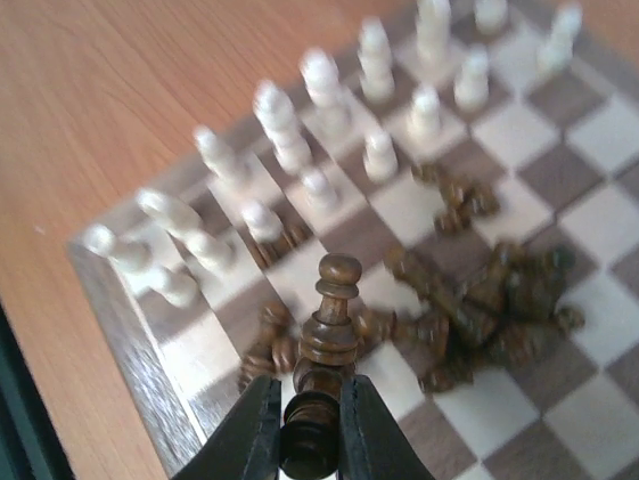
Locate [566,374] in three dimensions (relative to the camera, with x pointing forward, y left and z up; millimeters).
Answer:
(182, -100, -55)

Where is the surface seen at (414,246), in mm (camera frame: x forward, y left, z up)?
(208, -44, -3)

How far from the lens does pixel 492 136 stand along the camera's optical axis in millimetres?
219

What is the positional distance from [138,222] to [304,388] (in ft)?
0.556

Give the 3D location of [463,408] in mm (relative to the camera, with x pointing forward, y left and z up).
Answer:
(184, -59, -69)

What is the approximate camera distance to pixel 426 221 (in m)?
0.211

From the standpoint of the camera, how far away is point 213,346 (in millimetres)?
208

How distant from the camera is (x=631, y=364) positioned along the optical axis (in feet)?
0.589

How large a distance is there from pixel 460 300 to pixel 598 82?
5.22 inches

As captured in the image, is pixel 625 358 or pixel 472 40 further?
pixel 472 40

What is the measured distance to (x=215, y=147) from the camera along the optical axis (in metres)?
0.199

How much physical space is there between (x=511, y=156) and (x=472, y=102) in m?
0.034

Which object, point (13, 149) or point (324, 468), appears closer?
point (324, 468)

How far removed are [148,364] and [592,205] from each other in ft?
0.714

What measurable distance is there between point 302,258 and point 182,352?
0.238 ft

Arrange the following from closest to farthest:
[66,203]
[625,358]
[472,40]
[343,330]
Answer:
[343,330]
[625,358]
[472,40]
[66,203]

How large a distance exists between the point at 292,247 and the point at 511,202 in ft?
0.344

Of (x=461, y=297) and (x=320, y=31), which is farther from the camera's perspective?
(x=320, y=31)

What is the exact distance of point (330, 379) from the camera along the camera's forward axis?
106 mm

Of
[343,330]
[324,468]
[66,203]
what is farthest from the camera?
[66,203]

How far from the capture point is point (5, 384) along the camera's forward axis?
249 millimetres

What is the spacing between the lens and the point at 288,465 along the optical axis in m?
0.083

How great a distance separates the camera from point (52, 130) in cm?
29.9
